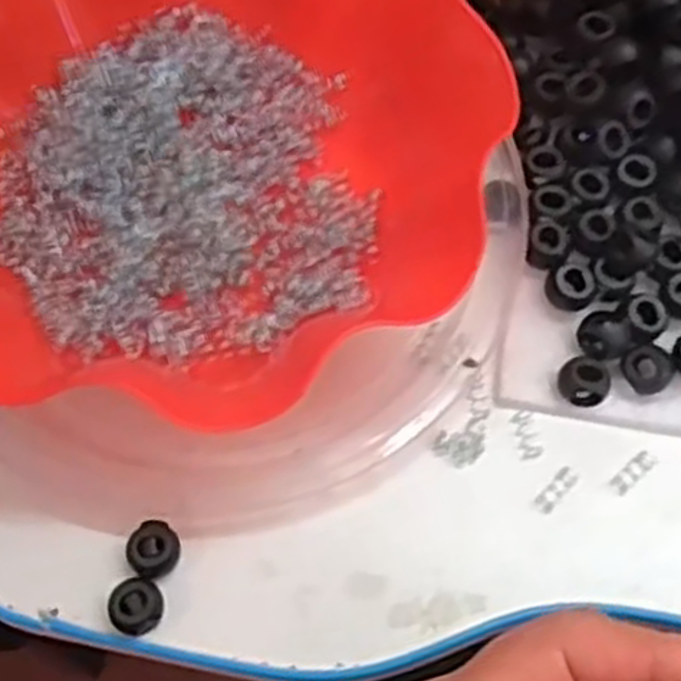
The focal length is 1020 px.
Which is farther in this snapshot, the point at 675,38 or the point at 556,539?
the point at 675,38

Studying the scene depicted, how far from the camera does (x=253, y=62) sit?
414mm

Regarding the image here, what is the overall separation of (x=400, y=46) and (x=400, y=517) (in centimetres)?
18.2

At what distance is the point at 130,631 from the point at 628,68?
27.4 centimetres

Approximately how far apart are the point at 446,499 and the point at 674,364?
0.093 m

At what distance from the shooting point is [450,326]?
37.7 cm

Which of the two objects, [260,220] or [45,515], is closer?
[45,515]

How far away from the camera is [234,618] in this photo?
336 mm

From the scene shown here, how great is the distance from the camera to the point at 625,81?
393 millimetres

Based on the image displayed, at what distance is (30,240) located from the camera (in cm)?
38.3

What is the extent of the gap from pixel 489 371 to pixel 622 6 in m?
0.158

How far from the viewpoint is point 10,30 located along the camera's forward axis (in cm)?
39.4

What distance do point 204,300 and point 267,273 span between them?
0.027 metres

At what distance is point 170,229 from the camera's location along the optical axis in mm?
377

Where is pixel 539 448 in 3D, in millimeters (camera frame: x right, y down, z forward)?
(69, 38, 360)

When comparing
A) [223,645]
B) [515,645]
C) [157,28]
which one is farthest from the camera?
[157,28]

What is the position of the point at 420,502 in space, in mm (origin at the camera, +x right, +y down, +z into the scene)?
(27, 56, 353)

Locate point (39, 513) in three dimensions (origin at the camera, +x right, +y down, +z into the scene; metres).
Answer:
(-0.104, 0.060, 0.347)

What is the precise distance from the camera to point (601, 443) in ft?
1.181

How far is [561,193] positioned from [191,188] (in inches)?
5.48

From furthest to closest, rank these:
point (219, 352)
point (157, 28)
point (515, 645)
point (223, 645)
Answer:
point (157, 28)
point (219, 352)
point (223, 645)
point (515, 645)

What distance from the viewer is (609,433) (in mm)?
361

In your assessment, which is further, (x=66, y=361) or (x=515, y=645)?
(x=66, y=361)
